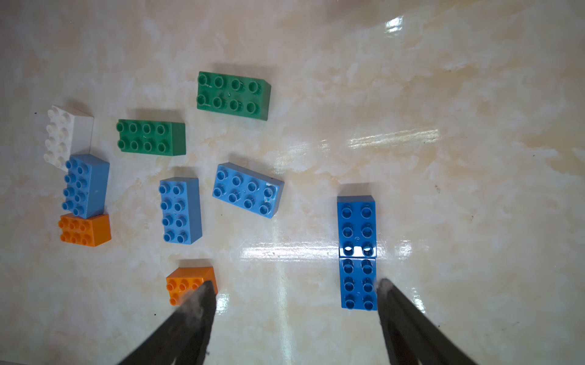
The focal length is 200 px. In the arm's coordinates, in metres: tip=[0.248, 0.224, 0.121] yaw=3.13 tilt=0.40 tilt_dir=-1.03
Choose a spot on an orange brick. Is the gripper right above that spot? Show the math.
Orange brick: at (186, 280)
Spot straight below the gripper: (319, 216)
Offset right in the image ~ -0.141 m
Offset up in the image ~ -0.074 m
Image right, in the arm's axes = (cos(yaw), sin(yaw)) = (cos(3.13), sin(3.13)) = (-1.000, 0.012)
Image up, in the arm's axes = (-sin(yaw), cos(yaw)) = (-0.012, -1.000)
Move = offset right * image right + offset up * image up = -0.141 * (-1.000, 0.012) + (-0.074) * (-0.012, -1.000) = (0.142, 0.072) m
Target = tip + move = (0.248, 0.224) + (0.142, 0.072) = (0.390, 0.296) m
Distance to move = sqrt(0.142**2 + 0.072**2) = 0.159 m
Lined up (within 0.02 m)? 0.159 >= 0.02, so no
